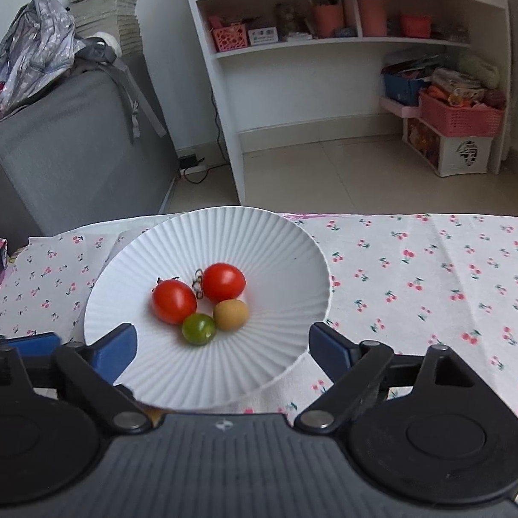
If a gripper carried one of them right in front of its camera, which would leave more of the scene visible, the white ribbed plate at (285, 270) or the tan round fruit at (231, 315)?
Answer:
the tan round fruit
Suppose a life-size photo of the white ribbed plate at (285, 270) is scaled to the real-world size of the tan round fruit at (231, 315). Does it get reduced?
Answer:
yes
